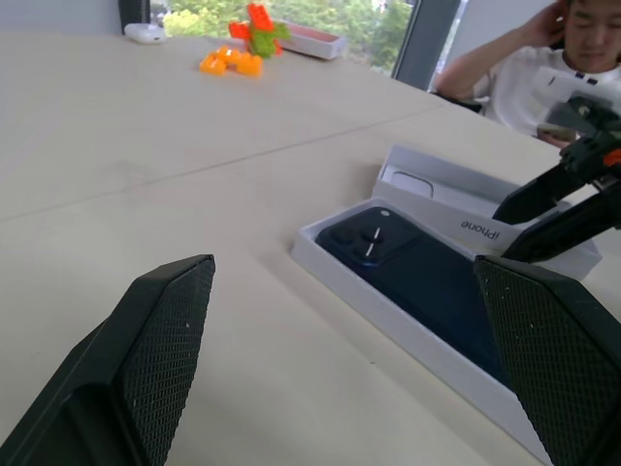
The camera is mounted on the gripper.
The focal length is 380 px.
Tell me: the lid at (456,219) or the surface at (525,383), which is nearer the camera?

The surface at (525,383).

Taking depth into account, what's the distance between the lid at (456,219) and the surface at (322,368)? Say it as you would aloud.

Seventeen centimetres.

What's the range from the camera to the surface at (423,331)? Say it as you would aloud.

Eighteen centimetres.

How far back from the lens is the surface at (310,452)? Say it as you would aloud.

Fourteen centimetres.

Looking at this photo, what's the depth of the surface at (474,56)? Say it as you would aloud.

Ninety-five centimetres.

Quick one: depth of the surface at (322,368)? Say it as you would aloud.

Seventeen centimetres.

